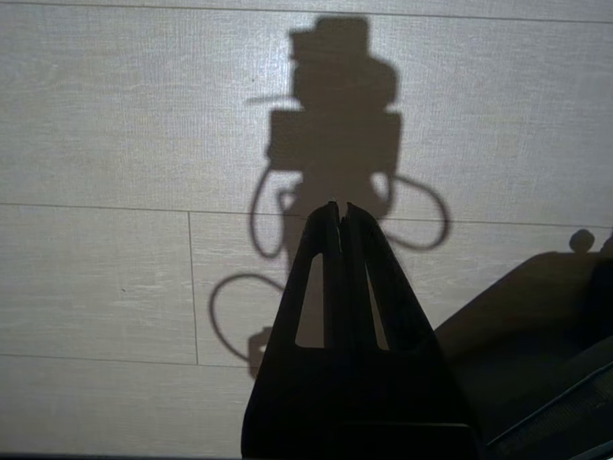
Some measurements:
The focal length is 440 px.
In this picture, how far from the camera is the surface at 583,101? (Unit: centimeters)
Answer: It's 42.5 centimeters away.
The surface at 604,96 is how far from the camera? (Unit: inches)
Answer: The camera is 16.6 inches from the surface at 604,96.
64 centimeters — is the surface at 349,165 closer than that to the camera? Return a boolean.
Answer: True
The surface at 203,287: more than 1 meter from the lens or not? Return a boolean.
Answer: False
